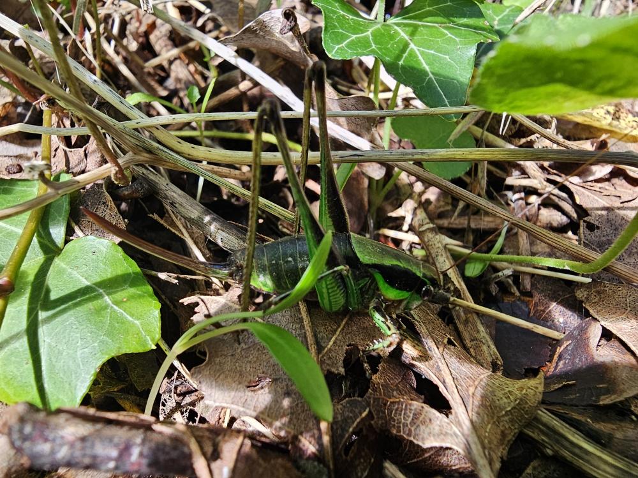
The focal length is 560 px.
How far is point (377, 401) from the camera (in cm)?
6.5
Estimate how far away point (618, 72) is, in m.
0.048
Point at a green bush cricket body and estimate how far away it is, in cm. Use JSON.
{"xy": [294, 253], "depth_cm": 7.1}
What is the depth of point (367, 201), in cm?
9.1
